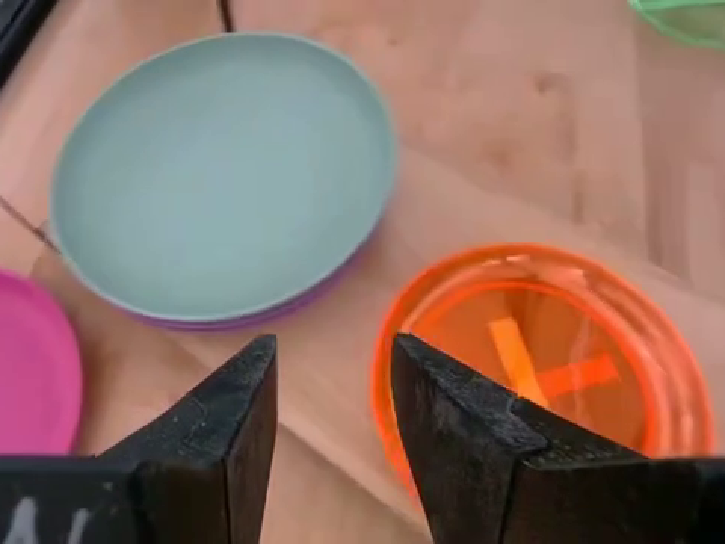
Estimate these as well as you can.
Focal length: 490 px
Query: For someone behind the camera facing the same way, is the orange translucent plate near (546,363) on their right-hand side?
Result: Yes
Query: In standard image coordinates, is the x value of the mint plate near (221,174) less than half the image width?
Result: Yes
